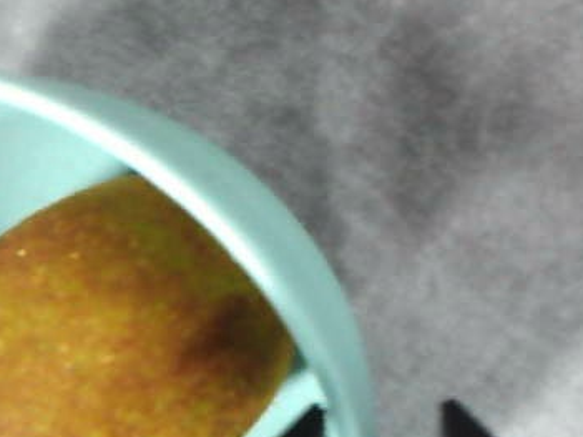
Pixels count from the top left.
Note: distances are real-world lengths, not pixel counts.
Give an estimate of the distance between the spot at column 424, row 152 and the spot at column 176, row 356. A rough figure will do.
About 6cm, straight-line.
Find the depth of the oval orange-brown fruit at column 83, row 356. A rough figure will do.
That's 12cm.
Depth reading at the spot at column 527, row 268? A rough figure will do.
Its depth is about 14cm.
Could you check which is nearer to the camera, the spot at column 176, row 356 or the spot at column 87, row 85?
Pretty sure it's the spot at column 176, row 356.
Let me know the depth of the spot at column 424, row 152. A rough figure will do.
Close to 14cm.
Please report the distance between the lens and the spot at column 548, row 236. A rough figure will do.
Maybe 14cm.
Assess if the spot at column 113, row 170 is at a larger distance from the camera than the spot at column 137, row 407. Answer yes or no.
yes
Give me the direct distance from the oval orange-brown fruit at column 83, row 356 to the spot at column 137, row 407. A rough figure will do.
It's about 1cm.
